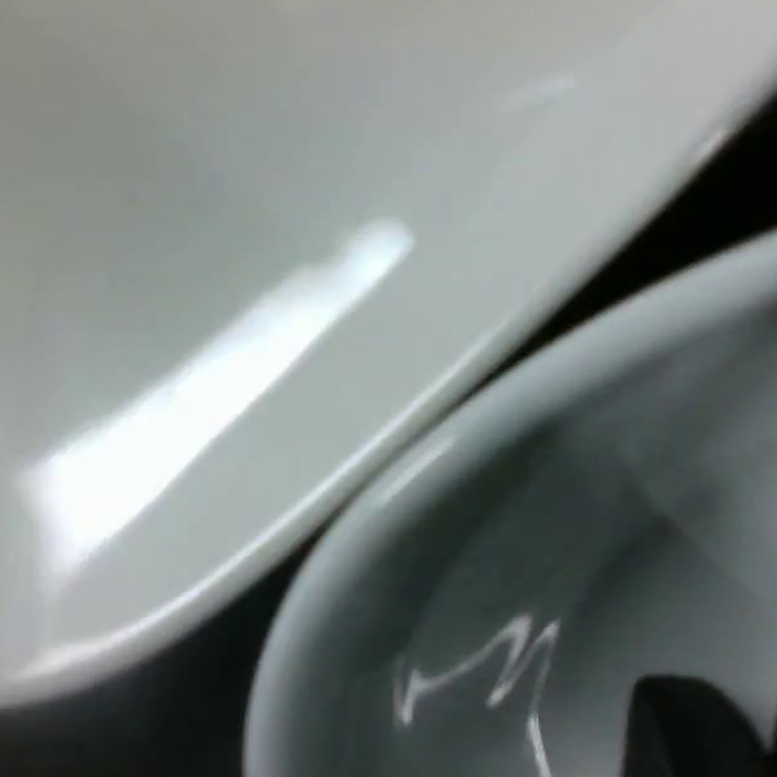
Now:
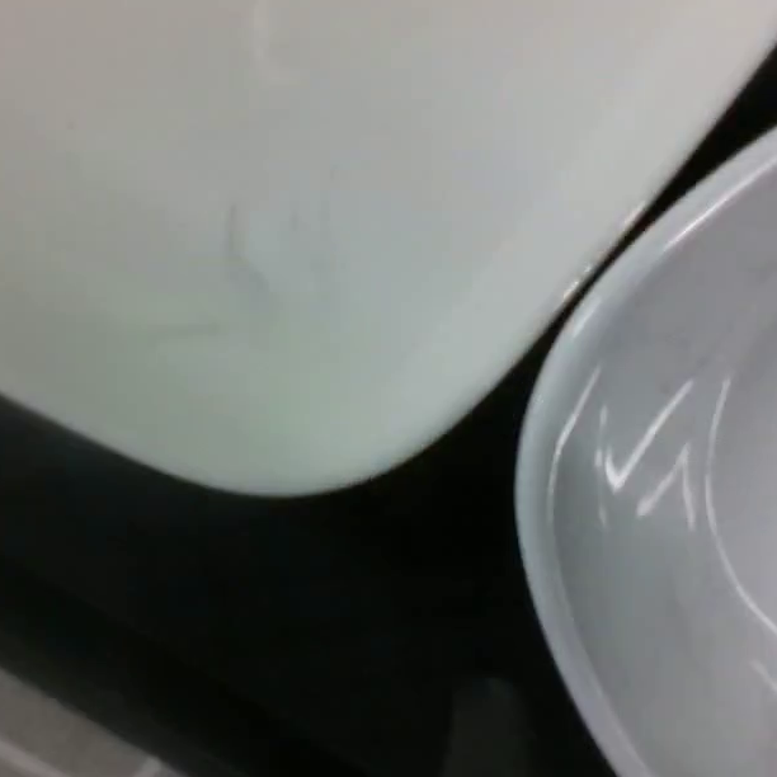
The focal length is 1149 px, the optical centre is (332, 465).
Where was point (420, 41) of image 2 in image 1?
[209, 82]
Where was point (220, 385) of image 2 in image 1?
out of view
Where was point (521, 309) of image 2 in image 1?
[292, 506]
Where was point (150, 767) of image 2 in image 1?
out of view
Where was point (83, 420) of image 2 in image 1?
out of view
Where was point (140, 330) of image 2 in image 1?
out of view
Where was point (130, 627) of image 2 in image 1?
out of view
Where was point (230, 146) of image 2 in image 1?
out of view
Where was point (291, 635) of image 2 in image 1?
out of view
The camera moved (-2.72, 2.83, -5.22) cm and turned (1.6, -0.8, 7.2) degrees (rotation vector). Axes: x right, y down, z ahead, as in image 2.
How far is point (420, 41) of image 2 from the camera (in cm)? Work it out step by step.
Same point in image 1: (209, 82)
Lens distortion: small
Without the rotation = (209, 82) rotated by (-1.6, 0.8, -7.2) degrees = (182, 135)
Shift in x = 182 - 420 = -238 px
Pixels from centre = 182 - 332 = -150 px
Depth = (focal length * move right - pixels from centre * move ahead) / shift = (1149 * (-2.72) - (-150) * (-5.22)) / (-238) = (-3125.28 - 783) / (-238) = -3908.28 / (-238) = 16.4 cm
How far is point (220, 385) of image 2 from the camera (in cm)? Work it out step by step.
Same point in image 1: out of view, so can't triangulate
Depth: about 16.4 cm
